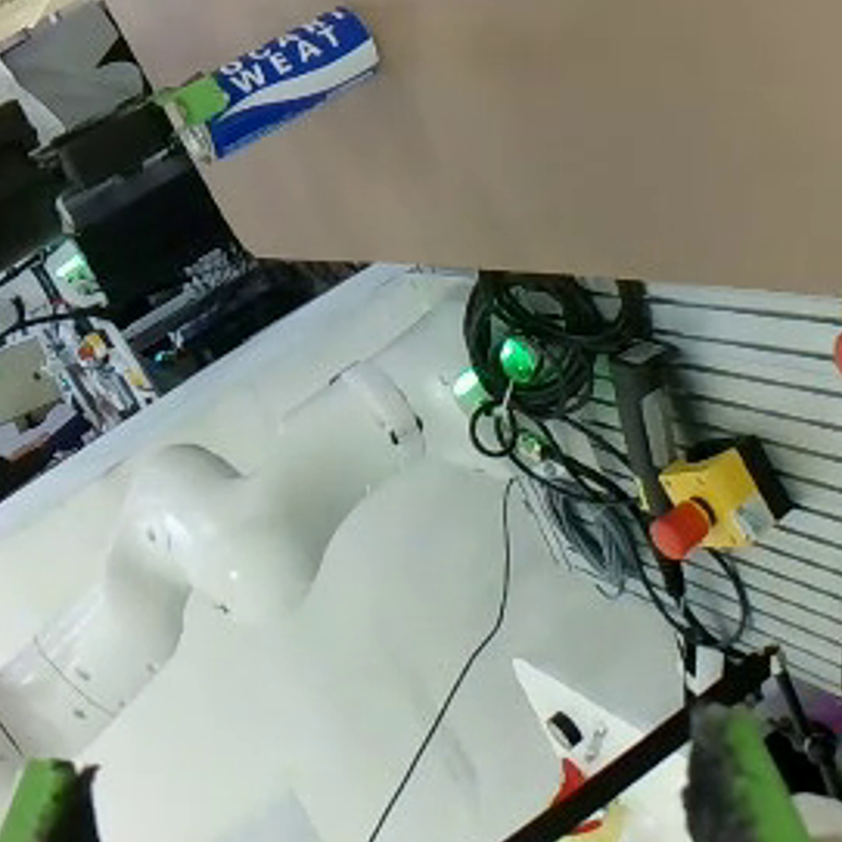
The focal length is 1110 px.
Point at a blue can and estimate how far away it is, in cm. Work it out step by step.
Location: (290, 76)
Edges: (255, 46), (295, 117)
Apparent span = √((295 − 255)² + (117 − 46)²) = 81 px
Real span ≈ 5.3 cm
Distance from the camera = focal length × real span / apparent span = 1110 × 5.3 / 81 = 72.6 cm
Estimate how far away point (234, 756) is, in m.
2.111
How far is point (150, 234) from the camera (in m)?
2.767
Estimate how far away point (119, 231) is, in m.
2.724
